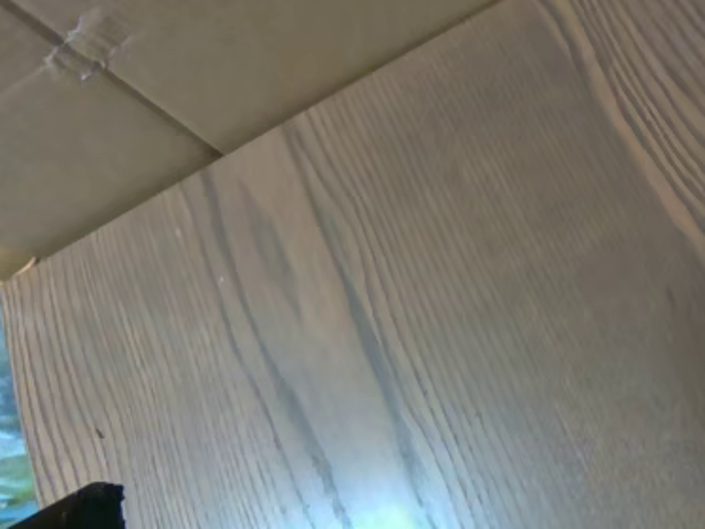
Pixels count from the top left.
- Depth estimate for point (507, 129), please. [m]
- The camera is 0.380 meters from point (507, 129).
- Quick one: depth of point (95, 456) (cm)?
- That's 41.7 centimeters.
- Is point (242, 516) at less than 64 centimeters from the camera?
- yes
